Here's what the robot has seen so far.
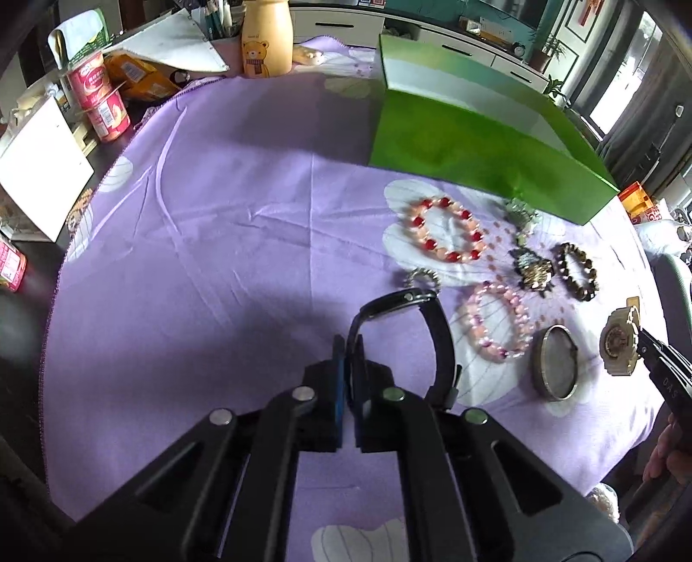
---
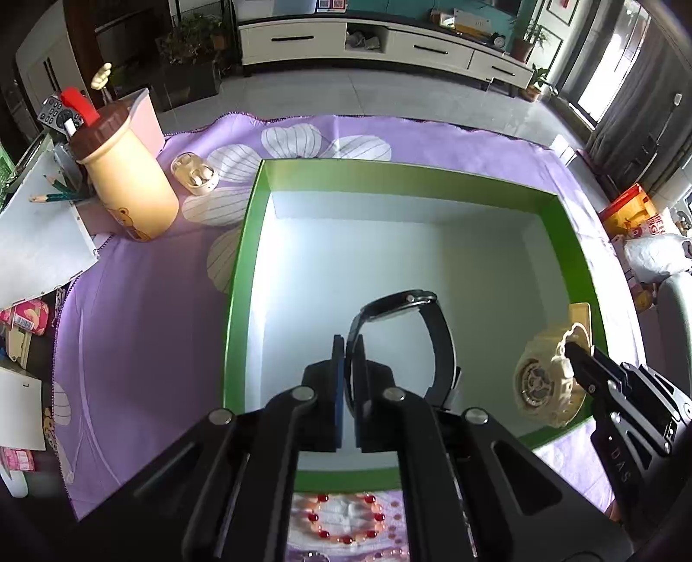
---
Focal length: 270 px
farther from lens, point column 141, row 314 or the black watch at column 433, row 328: point column 141, row 314
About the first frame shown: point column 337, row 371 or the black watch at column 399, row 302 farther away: black watch at column 399, row 302
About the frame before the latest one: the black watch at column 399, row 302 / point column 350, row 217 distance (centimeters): 9
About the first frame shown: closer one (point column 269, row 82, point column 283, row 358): point column 283, row 358
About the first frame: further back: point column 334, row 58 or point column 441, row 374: point column 334, row 58
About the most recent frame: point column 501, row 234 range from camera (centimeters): 25
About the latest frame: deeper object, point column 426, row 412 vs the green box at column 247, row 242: green box at column 247, row 242
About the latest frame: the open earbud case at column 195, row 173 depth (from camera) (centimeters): 24
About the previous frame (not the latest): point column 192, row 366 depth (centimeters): 12
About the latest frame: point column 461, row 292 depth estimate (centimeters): 22
